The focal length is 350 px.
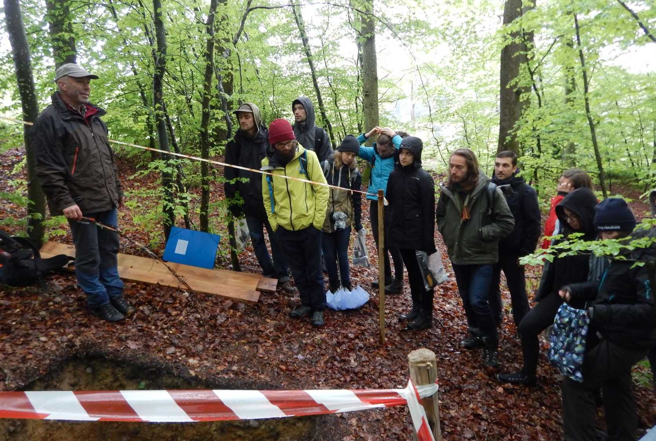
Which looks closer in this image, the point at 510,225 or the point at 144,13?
the point at 510,225

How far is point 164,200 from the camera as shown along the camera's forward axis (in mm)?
4988

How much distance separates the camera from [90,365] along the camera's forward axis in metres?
3.54

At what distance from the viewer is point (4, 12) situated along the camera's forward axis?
14.0ft

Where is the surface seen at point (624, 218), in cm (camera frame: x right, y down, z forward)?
(213, -1, 254)

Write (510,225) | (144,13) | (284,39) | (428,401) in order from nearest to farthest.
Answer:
(428,401)
(510,225)
(144,13)
(284,39)

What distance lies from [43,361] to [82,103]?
8.35ft

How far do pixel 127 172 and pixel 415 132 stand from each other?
35.0 feet

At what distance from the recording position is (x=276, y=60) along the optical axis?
11.4 m

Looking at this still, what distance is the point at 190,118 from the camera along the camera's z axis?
203 inches

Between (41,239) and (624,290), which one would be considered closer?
(624,290)

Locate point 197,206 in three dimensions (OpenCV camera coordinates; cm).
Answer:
(-238, -25, 648)

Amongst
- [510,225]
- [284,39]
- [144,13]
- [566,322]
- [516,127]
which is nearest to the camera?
[566,322]

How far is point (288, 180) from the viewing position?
4141 mm

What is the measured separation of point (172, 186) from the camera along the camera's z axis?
5020 mm

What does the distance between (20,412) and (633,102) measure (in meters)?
8.09

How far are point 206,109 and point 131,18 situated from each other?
1.33 m

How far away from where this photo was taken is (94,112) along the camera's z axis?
12.2 feet

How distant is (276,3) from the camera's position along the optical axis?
9.73m

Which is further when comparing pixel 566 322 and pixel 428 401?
pixel 566 322

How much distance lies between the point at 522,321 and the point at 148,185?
8.90 metres

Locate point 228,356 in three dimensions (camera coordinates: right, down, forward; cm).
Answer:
(-107, 146, 381)

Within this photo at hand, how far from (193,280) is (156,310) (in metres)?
0.63
